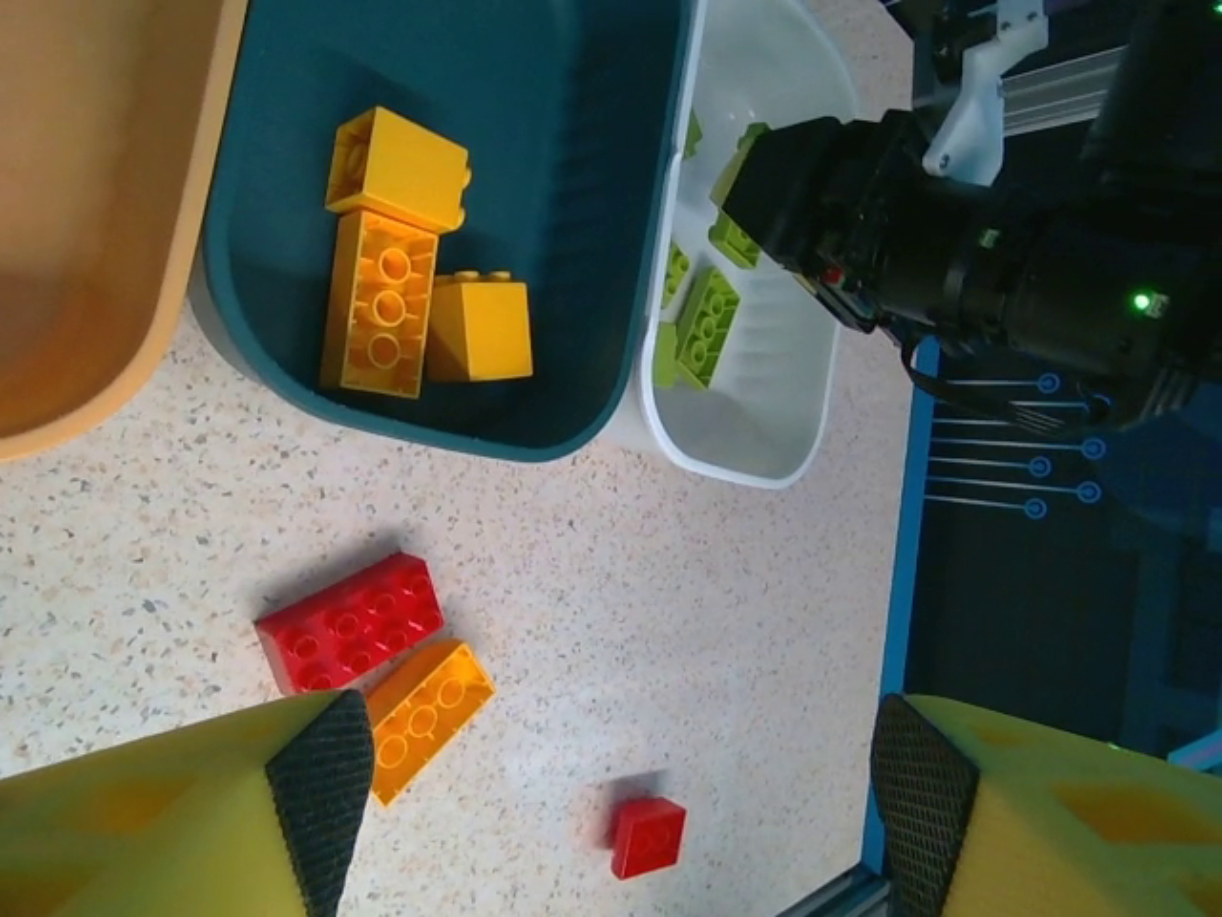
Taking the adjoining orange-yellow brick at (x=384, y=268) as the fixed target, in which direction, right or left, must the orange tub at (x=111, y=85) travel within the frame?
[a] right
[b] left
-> [a] right
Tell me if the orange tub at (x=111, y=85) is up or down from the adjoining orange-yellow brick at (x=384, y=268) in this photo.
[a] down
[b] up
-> [b] up
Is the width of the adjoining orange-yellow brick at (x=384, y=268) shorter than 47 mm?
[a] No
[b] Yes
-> [b] Yes
